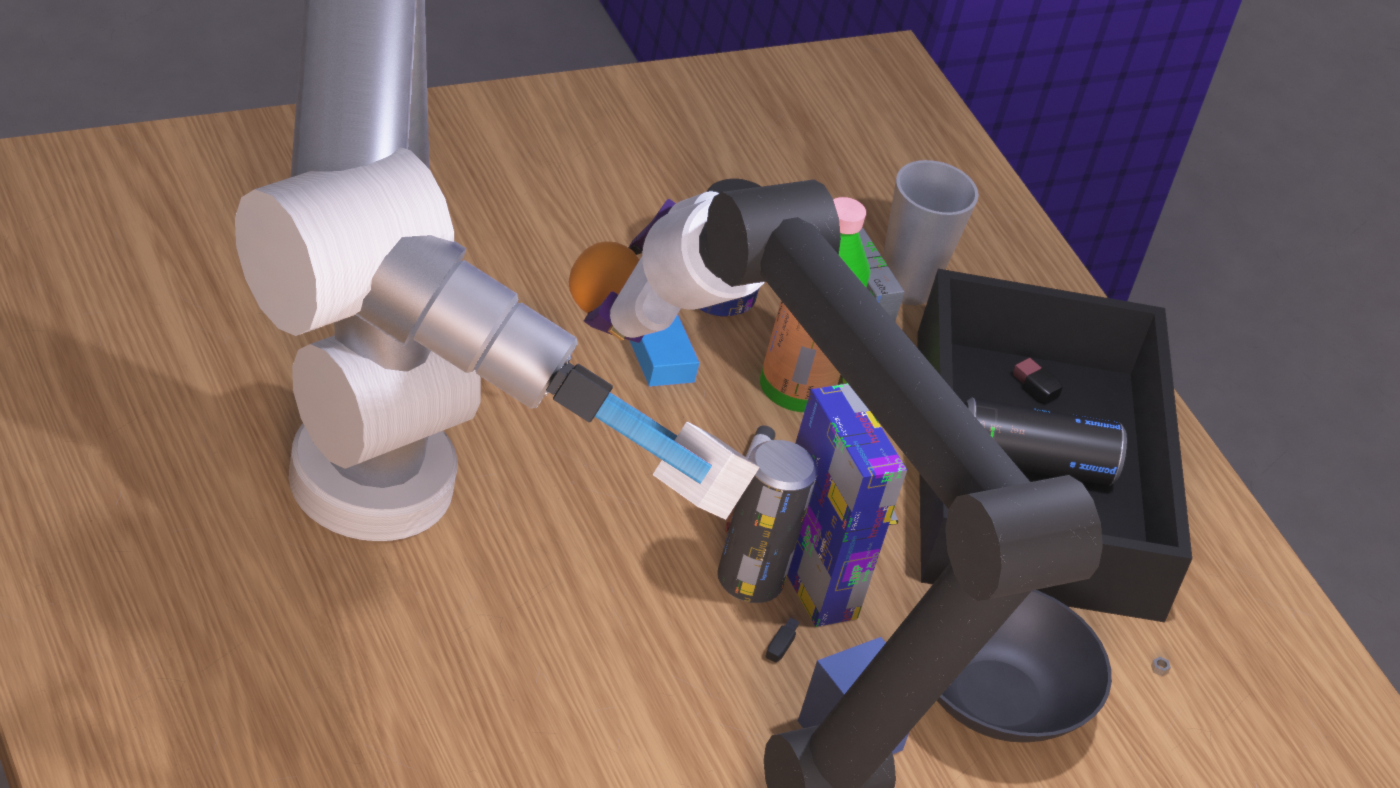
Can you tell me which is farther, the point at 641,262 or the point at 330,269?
the point at 641,262

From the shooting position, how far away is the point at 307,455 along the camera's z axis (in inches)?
89.78

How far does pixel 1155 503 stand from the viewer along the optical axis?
7.952ft

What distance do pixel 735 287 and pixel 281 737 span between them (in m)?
0.457

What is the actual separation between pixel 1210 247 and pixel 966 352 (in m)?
1.258

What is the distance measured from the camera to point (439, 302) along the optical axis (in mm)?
1904

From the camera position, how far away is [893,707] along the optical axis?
192.7 cm

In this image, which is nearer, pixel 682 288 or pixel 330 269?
pixel 330 269

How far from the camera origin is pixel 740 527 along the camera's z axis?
2257mm

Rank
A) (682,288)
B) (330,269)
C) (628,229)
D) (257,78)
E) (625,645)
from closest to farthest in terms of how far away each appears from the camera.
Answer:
(330,269)
(682,288)
(625,645)
(628,229)
(257,78)

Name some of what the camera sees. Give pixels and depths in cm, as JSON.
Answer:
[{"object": "can", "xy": [767, 522], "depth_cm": 223.8}, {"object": "nut", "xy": [1161, 663], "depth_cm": 233.5}]

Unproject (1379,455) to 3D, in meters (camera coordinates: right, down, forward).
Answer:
(0.804, 0.073, 3.510)

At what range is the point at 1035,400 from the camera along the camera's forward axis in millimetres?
2535

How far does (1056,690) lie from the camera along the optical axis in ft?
7.498

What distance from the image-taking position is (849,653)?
218.8cm

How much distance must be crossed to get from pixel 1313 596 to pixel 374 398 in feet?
2.614

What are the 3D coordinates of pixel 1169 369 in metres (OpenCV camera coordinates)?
(0.393, -0.021, 2.485)

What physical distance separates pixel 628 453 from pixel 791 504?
217 millimetres
